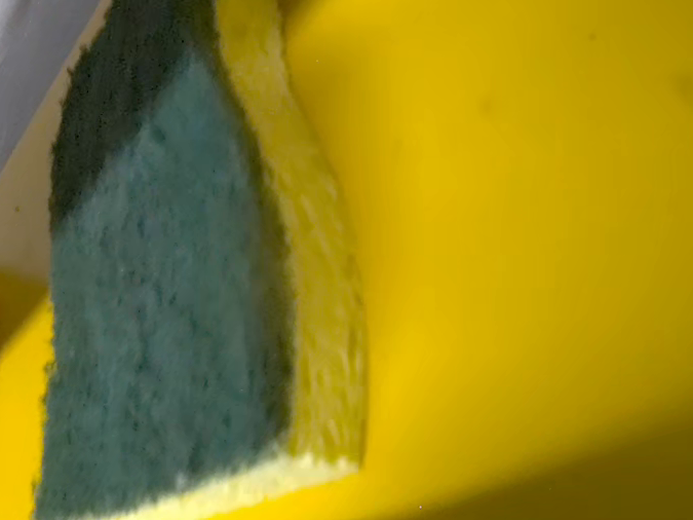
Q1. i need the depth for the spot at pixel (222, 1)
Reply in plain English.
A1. The distance between the lens and the spot at pixel (222, 1) is 12.6cm.

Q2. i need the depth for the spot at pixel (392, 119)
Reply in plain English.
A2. The distance between the lens and the spot at pixel (392, 119) is 11.1cm.

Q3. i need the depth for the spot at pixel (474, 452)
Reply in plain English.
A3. The distance between the lens and the spot at pixel (474, 452) is 8.8cm.

